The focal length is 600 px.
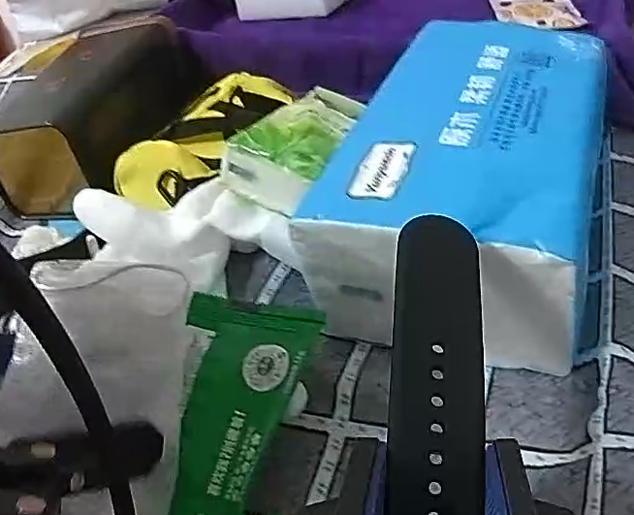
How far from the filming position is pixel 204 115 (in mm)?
322

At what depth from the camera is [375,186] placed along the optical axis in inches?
7.11

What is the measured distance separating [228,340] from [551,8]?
0.340 metres

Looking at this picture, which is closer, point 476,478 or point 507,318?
point 476,478

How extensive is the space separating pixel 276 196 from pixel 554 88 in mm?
113

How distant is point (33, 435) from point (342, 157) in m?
0.131

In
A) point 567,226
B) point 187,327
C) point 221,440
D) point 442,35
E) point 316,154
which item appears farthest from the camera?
point 442,35

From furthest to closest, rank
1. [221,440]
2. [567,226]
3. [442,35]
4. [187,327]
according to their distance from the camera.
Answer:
[442,35]
[187,327]
[221,440]
[567,226]

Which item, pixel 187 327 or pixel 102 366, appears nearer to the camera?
pixel 102 366

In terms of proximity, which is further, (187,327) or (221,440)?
(187,327)

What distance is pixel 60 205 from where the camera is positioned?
0.317 metres

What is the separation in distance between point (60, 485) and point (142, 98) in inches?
9.44

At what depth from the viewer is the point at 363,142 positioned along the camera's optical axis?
0.660 ft

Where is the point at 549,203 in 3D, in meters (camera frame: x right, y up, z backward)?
(0.066, 0.016, -0.162)

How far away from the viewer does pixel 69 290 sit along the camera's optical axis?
0.637 ft

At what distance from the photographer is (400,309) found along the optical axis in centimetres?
13.4

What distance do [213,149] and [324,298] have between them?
11.7 cm

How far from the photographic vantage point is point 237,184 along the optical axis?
24.0 cm

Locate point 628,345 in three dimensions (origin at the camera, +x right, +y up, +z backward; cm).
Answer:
(10.3, -2.9, -17.8)

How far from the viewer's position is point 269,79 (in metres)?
0.343

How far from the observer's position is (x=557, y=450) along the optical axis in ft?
0.537

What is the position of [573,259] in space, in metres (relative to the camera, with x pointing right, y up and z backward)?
(0.068, 0.000, -0.150)

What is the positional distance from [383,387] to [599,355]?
0.072 m
